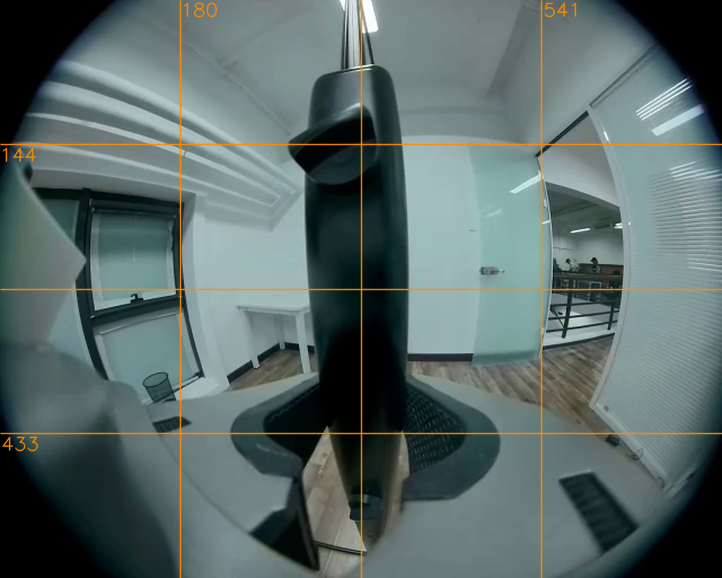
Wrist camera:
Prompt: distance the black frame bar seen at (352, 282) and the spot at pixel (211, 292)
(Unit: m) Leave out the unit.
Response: 1.89

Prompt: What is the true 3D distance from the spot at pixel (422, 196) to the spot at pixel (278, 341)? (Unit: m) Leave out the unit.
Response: 2.60

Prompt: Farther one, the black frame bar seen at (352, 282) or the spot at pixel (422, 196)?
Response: spot at pixel (422, 196)

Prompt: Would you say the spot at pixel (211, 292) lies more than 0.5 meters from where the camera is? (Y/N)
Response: Y

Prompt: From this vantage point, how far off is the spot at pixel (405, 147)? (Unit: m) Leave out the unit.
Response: 1.56

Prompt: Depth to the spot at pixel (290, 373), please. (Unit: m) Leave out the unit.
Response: 1.74

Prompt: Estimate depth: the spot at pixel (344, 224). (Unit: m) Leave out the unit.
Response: 0.07

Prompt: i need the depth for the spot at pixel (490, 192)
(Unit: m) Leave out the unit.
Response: 1.40

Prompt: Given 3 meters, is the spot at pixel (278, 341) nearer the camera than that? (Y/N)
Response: Y

